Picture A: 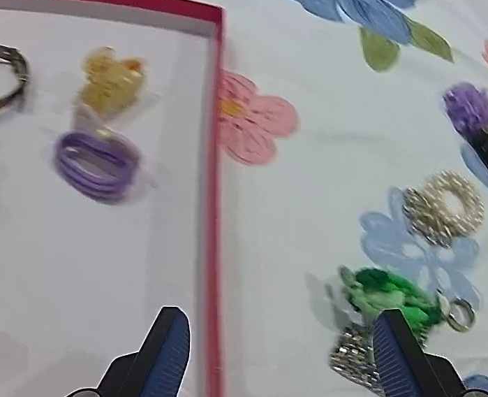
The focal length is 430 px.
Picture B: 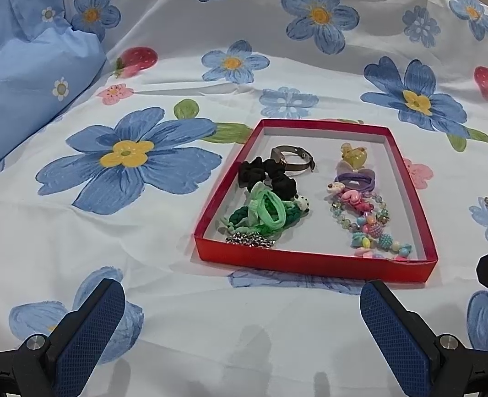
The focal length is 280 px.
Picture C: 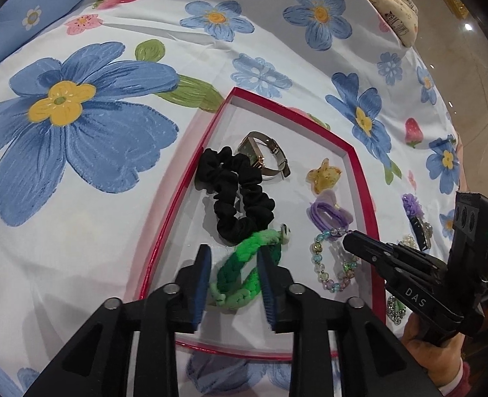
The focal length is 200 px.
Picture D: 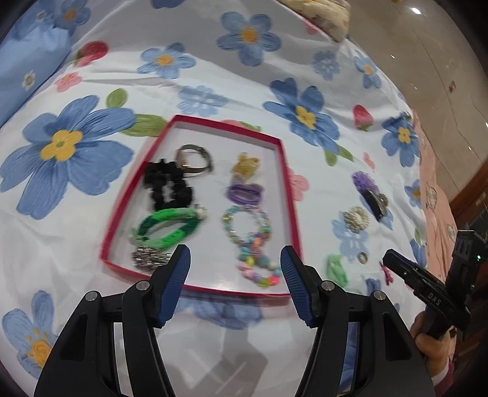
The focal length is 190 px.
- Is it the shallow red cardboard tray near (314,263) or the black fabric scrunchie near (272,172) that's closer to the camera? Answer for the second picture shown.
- The shallow red cardboard tray
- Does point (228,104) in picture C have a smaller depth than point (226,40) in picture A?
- Yes
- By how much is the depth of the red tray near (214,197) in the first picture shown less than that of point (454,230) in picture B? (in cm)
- 4.3 cm
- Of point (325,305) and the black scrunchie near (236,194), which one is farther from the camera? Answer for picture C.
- The black scrunchie near (236,194)
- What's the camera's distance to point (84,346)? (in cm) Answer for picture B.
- ~7.0 cm
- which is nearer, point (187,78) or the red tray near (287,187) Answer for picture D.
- The red tray near (287,187)
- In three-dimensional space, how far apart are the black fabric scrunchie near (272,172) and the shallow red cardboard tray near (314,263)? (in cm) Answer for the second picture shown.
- ~14.7 cm
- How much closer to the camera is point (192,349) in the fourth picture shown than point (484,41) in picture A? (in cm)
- 43.1 cm
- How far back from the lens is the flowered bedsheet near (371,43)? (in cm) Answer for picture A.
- ~38.7 cm
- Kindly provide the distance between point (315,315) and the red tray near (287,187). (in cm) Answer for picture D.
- ~23.6 cm
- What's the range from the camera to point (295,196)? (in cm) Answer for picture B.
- ~29.5 cm
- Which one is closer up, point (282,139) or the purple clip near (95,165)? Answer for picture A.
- The purple clip near (95,165)
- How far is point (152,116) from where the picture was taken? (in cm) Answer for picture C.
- ~17.2 cm
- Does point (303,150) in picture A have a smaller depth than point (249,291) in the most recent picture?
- No
